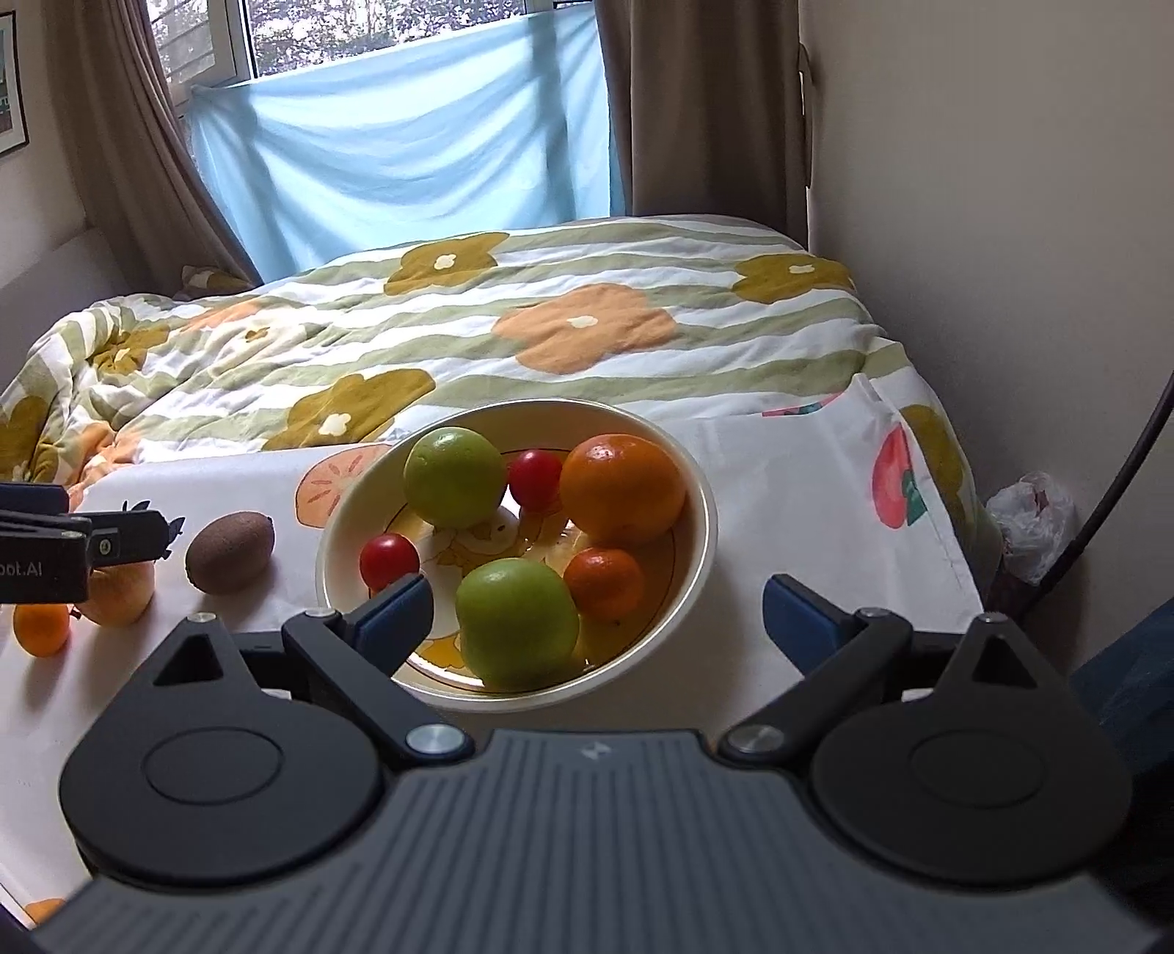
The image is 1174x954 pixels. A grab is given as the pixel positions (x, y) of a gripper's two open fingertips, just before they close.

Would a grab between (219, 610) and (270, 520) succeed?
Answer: Yes

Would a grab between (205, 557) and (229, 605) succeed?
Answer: Yes

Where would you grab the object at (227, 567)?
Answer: [[189, 591], [289, 527]]

